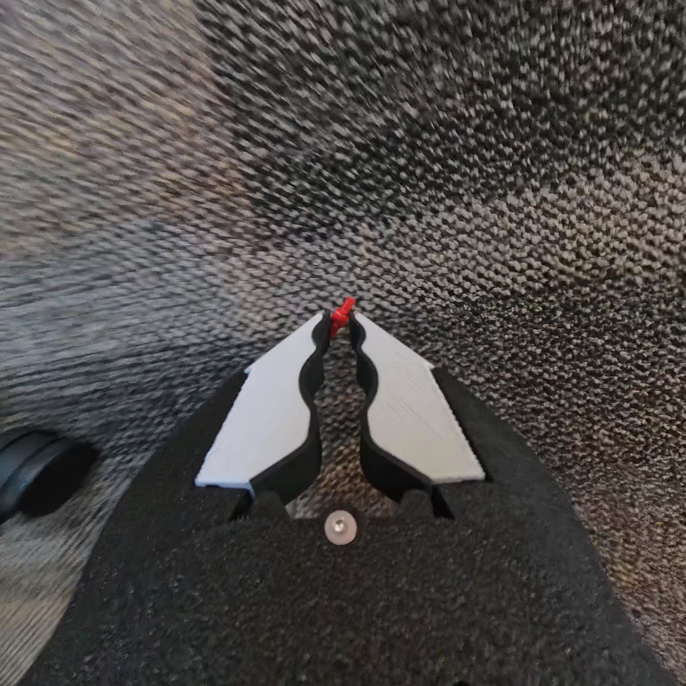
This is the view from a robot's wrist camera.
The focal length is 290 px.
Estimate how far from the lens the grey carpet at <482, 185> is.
About 17.6 cm.
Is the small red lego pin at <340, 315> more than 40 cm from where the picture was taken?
No.
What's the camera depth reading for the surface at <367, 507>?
About 24.8 cm.
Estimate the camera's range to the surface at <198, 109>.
About 17.2 cm.
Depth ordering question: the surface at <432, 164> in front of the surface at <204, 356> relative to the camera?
Yes.
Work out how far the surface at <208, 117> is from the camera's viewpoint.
About 17.4 cm.
